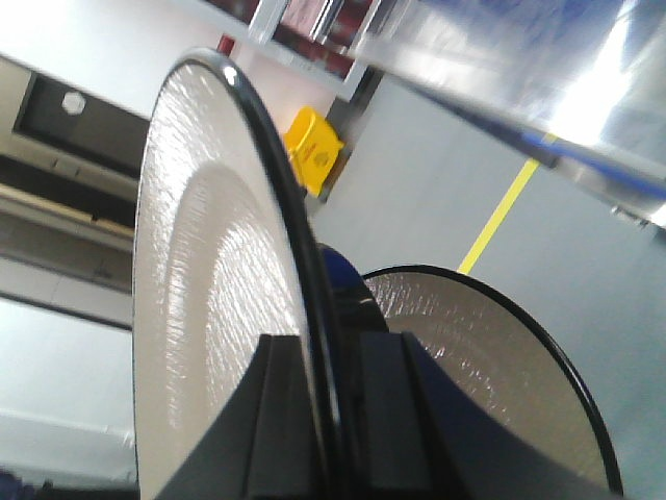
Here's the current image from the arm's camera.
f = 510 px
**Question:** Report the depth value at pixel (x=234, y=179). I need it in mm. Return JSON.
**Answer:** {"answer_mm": 181}

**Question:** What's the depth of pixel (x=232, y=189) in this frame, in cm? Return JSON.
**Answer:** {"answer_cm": 18.6}

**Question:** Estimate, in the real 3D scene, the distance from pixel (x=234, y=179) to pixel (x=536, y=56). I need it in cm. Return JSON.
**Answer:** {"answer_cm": 34.9}

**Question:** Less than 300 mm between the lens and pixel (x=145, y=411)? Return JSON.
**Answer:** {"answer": true}

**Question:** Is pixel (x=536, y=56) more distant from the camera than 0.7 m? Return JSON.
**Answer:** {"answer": false}

